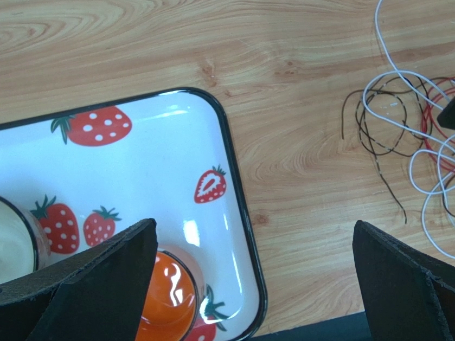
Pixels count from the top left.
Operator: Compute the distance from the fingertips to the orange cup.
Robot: 19.6cm
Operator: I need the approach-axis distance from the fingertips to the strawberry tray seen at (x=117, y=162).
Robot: 17.3cm
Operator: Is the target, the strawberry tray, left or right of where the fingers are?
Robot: Left
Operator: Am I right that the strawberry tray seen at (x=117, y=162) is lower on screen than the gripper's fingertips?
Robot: No
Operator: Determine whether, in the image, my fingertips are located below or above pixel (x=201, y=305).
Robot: Above
